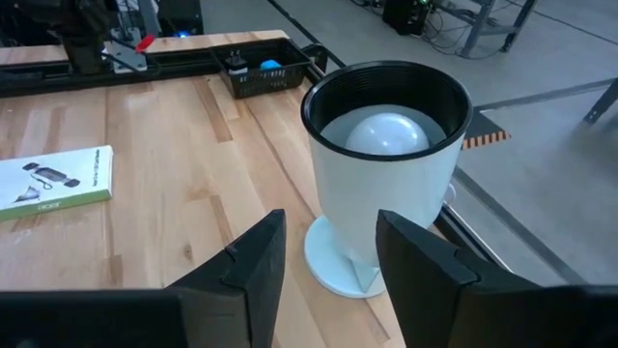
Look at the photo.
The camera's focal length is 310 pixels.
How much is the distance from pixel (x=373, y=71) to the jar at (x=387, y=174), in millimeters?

Looks like 100 mm.

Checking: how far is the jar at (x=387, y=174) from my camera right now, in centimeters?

About 17.9 cm.

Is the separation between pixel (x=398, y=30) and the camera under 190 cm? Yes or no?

no

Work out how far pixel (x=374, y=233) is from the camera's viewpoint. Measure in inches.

About 9.0 in from the camera.

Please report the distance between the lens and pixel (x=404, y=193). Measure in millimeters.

It's roughly 191 mm from the lens.

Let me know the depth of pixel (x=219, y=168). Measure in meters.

The depth is 0.412 m.

